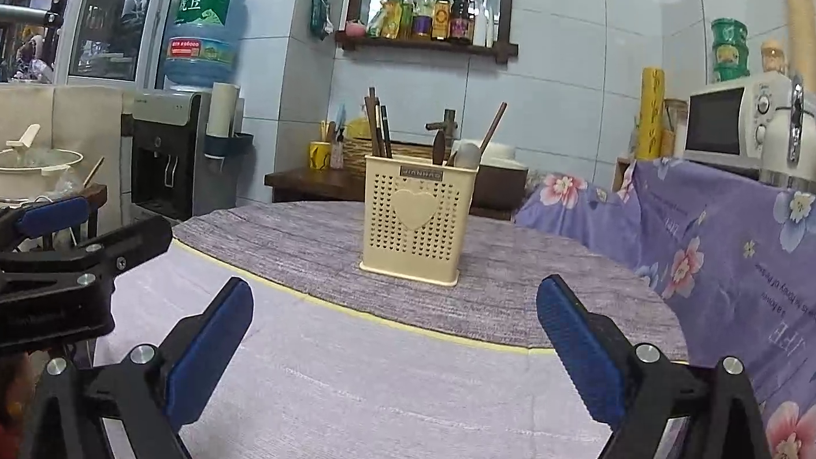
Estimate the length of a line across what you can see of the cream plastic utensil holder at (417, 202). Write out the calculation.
Actual span: about 12.9 cm
Edges: (364, 209), (465, 228)
Apparent span = sqrt((465 - 364)^2 + (228 - 209)^2) = 103 px
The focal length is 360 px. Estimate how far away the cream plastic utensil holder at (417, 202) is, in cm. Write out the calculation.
Depth = focal length * actual span / apparent span = 360 * 12.9 / 103 = 45.1 cm
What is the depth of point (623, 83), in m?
1.24
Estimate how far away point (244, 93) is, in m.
1.19
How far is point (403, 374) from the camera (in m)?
0.26
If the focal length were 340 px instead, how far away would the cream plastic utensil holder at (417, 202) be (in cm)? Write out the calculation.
Depth = focal length * actual span / apparent span = 340 * 12.9 / 103 = 42.6 cm
